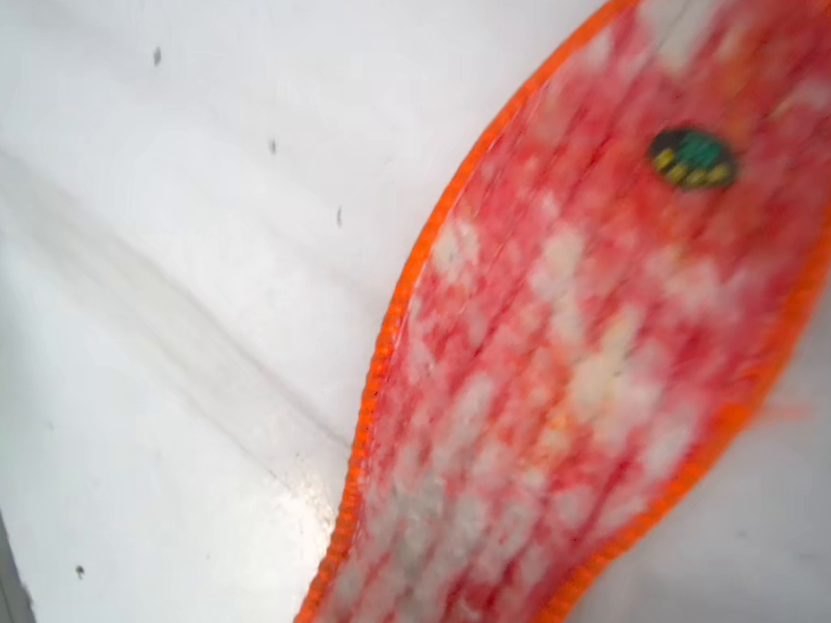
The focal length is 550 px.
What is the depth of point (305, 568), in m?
0.133
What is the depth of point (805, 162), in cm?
10.5
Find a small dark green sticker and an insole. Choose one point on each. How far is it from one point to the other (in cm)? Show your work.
Small dark green sticker: at (691, 157), depth ≈ 10.9 cm
Insole: at (620, 262), depth ≈ 11.1 cm
Difference across the image ≈ 2.4 cm
Depth difference = 11.1 − 10.9 = 0.2 cm
Total distance = √(difference across the image² + depth difference²) = √(2.4² + 0.2²) = 2.4 cm
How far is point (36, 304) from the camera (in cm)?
16.6
